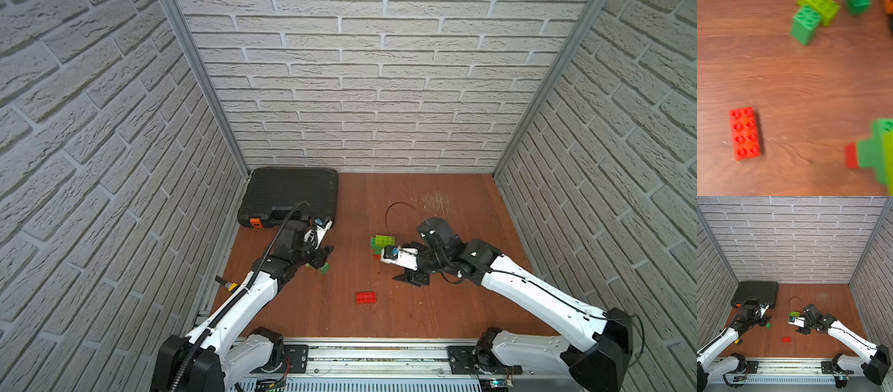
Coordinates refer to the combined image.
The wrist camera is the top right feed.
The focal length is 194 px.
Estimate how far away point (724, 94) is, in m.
0.278
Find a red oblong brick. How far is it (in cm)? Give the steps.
Pixel: (744, 132)
Edge pixels: (731, 135), (757, 131)
Apparent size = √((757 − 731)² + (135 − 131)²) = 26 px
Real size ≈ 3.4 cm
Distance from the camera = focal length × real size ÷ apparent size = 194 × 3.4 ÷ 26 = 25.4 cm
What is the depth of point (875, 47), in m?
0.337
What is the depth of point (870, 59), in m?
0.331
